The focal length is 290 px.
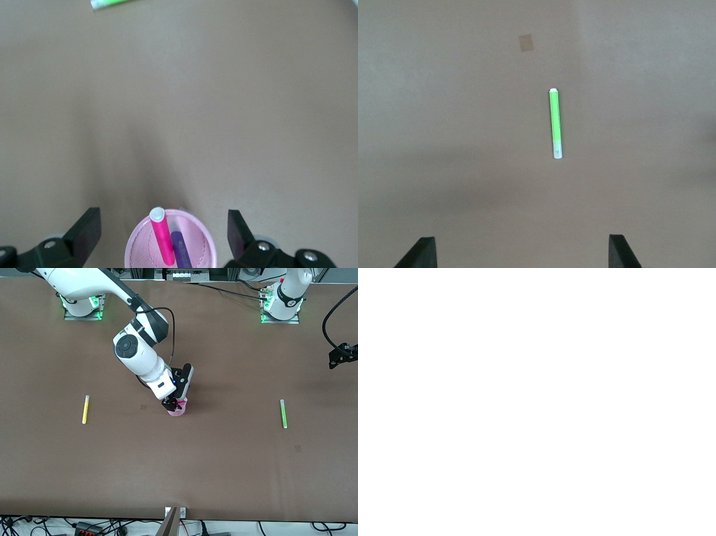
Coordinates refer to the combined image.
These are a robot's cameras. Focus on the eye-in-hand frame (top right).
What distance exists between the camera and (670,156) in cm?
55.4

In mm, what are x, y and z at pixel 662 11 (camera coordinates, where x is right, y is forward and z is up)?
(227, 519, 223)

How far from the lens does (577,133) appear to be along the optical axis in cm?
55.6

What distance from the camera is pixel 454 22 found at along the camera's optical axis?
0.538 m

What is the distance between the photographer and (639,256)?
584 mm

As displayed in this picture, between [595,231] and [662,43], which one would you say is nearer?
[662,43]

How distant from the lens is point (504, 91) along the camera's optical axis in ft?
1.810

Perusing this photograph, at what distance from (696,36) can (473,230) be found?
566mm

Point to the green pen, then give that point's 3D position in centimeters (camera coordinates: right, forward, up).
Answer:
(555, 124), at (3.5, 55.2, 1.9)

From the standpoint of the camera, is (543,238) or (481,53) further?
(543,238)

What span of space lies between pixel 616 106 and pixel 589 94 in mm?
55

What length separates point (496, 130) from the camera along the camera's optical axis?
22.13 inches

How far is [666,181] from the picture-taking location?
1.841 ft

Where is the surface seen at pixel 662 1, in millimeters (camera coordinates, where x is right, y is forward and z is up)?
(228, 516, 241)

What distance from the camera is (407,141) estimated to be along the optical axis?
0.572 metres

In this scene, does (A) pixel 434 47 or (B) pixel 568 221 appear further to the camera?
(B) pixel 568 221

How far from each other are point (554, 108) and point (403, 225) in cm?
38.8

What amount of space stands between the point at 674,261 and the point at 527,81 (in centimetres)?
46.6
